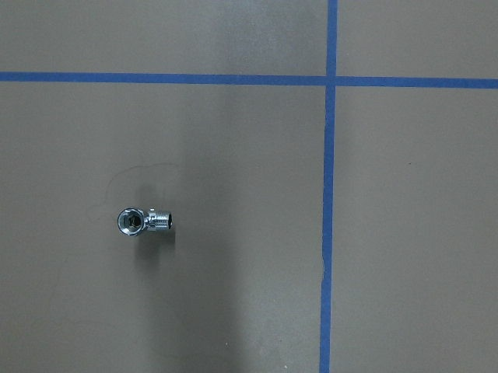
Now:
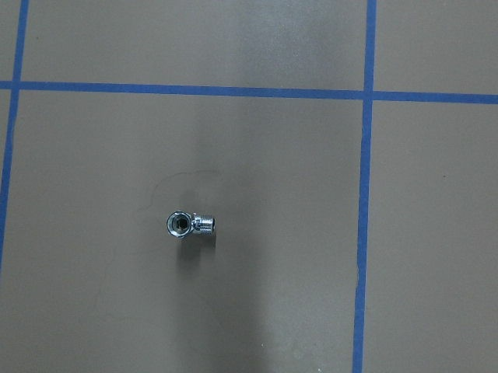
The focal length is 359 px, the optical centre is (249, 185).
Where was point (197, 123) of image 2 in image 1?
[152, 114]
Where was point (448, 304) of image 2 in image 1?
[415, 294]
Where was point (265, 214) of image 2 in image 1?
[227, 207]
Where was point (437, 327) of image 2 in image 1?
[404, 318]
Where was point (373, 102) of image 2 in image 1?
[336, 88]
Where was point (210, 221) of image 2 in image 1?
[166, 217]
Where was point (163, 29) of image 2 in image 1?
[112, 13]
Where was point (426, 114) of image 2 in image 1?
[391, 100]
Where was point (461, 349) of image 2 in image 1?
[429, 339]
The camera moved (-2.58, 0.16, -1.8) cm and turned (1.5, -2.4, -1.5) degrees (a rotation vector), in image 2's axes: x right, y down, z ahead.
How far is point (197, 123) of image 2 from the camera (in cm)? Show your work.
In image 1: (152, 114)
Lens distortion: small
Corrected for the turn = (152, 114) rotated by (-1.5, 2.4, 1.5) degrees = (170, 122)
Shift in x = 170 - 197 = -27 px
Pixels from centre = 170 - 249 = -79 px
Depth = (focal length * move right - pixels from centre * move ahead) / shift = (359 * (-2.58) - (-79) * (-1.8)) / (-27) = (-926.22 - 142.2) / (-27) = -1068.42 / (-27) = 39.6 cm
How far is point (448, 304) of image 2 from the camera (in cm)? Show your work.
In image 1: (415, 294)
Lens distortion: small
Corrected for the turn = (415, 294) rotated by (-1.5, 2.4, 1.5) degrees = (432, 311)
Shift in x = 432 - 448 = -16 px
Pixels from centre = 432 - 249 = 183 px
Depth = (focal length * move right - pixels from centre * move ahead) / shift = (359 * (-2.58) - 183 * (-1.8)) / (-16) = (-926.22 - (-329.4)) / (-16) = -596.82 / (-16) = 37.3 cm
